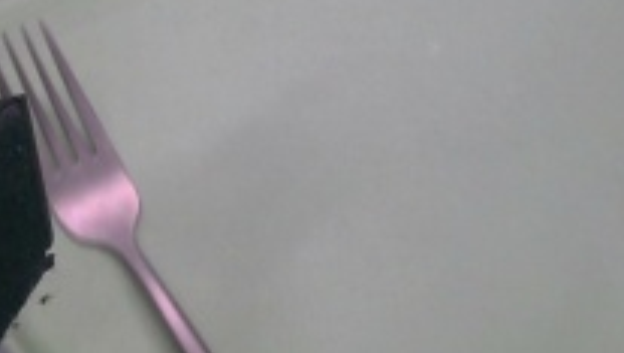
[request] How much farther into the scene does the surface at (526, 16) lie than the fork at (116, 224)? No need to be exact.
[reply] The surface at (526, 16) is farther by 0.08m.
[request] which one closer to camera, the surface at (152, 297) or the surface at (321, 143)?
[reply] The surface at (152, 297) is closest.
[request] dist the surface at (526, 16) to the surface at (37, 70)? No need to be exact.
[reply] Roughly 0.19m in a straight line.
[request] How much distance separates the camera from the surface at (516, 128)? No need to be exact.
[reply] Around 0.24m.
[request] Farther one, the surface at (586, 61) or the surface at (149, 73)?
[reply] The surface at (586, 61).
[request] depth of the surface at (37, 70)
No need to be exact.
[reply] It's roughly 0.20m from the lens.
